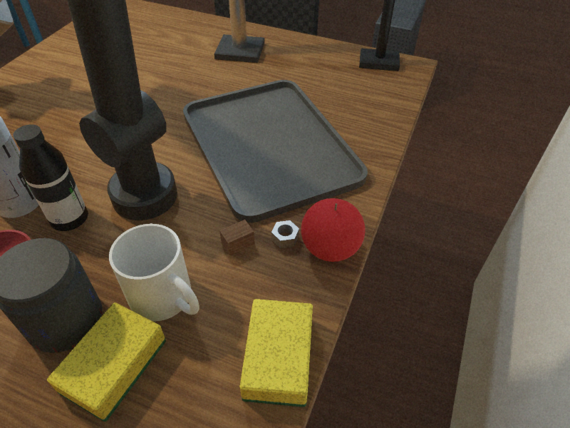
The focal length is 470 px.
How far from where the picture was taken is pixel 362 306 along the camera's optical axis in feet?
4.310

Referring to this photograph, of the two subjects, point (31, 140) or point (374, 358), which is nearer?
point (31, 140)

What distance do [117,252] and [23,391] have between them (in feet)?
0.559

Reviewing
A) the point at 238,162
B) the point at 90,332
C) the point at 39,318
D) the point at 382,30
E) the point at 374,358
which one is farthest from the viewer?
the point at 374,358

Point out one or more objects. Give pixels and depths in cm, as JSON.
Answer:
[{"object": "sponge", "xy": [277, 354], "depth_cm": 48.8}, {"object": "block", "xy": [237, 237], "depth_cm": 60.3}, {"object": "jar", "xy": [48, 294], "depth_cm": 45.6}, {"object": "nut", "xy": [287, 229], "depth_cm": 63.6}]

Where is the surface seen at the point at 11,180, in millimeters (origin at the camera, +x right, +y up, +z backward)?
(-358, 43, -617)

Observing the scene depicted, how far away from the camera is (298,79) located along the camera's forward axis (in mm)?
895

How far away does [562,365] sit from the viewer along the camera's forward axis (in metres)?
0.578

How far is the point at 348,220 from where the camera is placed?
22.22 inches

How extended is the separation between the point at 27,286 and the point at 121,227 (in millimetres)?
198

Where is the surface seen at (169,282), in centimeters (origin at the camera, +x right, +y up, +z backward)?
(-12.5, -7.5, -51.3)

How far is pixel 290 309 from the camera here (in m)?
0.523

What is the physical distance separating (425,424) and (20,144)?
1018 millimetres

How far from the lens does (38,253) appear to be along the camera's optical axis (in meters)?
0.483

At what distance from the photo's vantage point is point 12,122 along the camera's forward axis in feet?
2.627

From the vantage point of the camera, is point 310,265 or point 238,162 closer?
point 310,265

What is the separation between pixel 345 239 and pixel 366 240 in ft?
0.271

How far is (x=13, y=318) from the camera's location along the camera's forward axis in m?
0.467
